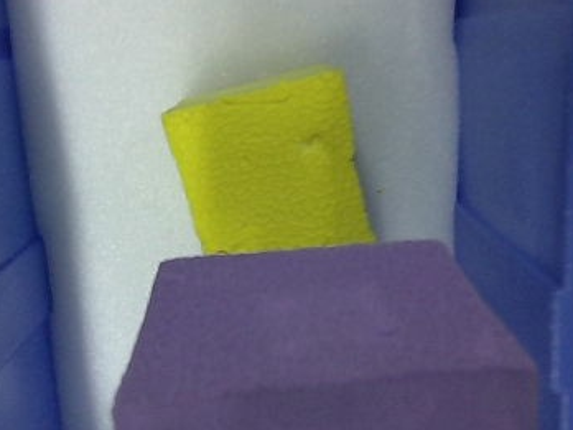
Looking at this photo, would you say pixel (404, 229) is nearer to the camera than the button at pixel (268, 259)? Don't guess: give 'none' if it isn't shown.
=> none
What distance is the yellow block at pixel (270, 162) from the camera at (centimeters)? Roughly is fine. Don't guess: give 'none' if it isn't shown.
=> about 24 cm
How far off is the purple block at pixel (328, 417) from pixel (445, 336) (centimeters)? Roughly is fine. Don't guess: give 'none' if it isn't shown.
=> about 2 cm
